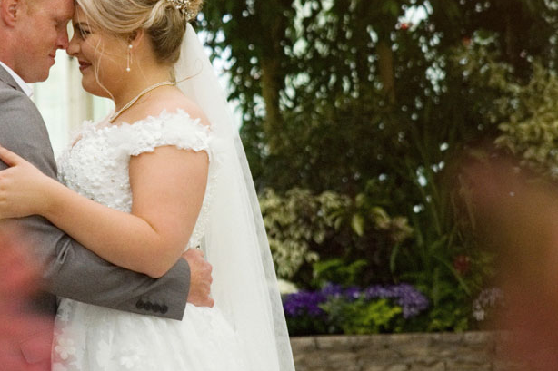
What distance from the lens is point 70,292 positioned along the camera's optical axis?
1837 mm

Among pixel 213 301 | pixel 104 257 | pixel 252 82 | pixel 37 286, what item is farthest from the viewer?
pixel 252 82

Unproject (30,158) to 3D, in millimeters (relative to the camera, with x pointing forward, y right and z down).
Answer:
(2056, -423, -46)

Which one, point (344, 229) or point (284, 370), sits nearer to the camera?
point (284, 370)

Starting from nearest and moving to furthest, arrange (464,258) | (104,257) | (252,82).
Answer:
(104,257) < (464,258) < (252,82)

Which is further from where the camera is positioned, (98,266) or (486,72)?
(486,72)

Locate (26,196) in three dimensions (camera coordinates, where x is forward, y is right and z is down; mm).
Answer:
(1683, -351, 16)

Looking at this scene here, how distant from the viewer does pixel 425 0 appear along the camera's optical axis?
784 centimetres

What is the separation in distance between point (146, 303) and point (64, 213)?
387mm

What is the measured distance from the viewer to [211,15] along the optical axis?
7174mm

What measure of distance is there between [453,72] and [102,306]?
6016mm

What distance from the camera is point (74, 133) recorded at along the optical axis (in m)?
2.48

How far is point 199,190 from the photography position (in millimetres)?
2140

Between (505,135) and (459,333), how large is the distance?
1414mm

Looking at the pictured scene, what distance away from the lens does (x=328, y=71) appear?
795 centimetres

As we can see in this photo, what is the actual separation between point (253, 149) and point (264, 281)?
523cm

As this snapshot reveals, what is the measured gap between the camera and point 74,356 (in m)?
2.13

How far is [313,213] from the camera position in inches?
274

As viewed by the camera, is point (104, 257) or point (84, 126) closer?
point (104, 257)

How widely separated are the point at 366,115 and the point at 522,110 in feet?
3.06

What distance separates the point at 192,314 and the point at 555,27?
6.41 metres

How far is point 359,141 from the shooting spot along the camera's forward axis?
7383 mm

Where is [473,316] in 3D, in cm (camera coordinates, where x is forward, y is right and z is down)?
(649, 99, 67)
